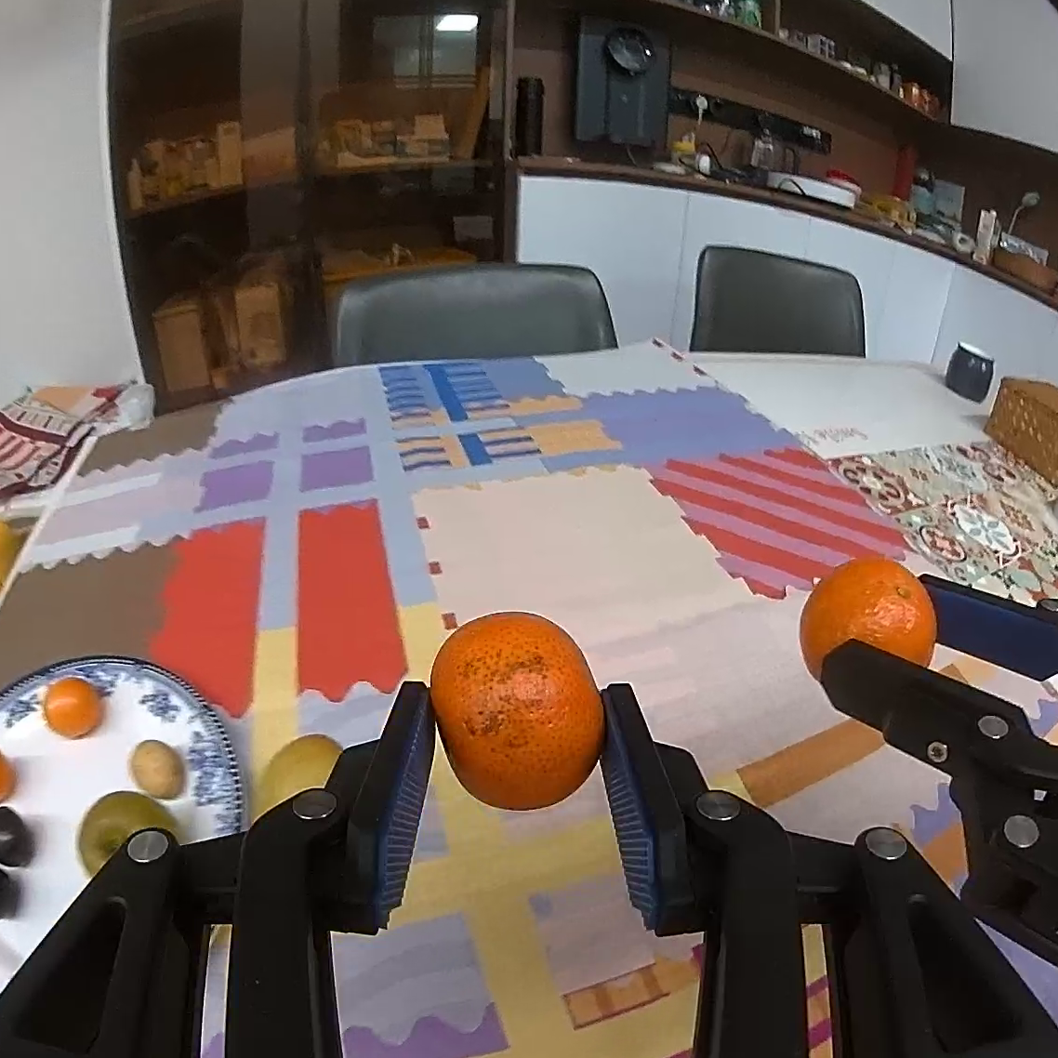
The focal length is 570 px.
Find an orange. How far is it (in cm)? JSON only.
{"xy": [513, 692], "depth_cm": 10.5}
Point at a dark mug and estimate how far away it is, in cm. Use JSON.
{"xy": [968, 373], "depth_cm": 71.3}
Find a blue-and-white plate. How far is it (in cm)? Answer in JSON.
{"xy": [147, 704], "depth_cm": 25.0}
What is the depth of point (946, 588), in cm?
13.0
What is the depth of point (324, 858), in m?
0.07
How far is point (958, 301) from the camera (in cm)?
137.3
